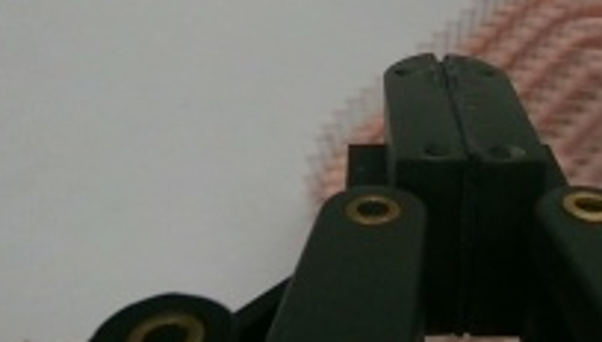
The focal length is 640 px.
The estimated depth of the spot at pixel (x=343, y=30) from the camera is 19.4 centimetres.
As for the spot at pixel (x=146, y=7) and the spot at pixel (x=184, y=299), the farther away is the spot at pixel (x=146, y=7).
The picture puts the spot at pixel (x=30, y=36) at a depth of 21.7 centimetres.
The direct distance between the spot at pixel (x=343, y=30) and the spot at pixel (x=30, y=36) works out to 10.1 centimetres.
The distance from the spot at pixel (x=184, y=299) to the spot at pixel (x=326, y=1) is 14.9 centimetres.
